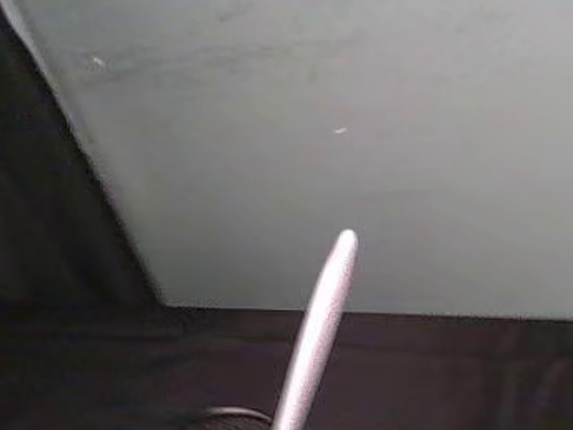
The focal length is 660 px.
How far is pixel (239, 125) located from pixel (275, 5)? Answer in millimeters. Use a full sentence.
Measured point to point, pixel (239, 125) and pixel (275, 5) are 164 millimetres apart.
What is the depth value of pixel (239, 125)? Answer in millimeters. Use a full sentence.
In this image, the depth of pixel (239, 125) is roughly 847 millimetres.
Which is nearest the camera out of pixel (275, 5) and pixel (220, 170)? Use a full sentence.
Between pixel (275, 5) and pixel (220, 170), the lens is nearest to pixel (275, 5).
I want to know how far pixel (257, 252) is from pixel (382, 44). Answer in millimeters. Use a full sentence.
The distance from pixel (257, 252) to pixel (382, 44) is 363 millimetres.
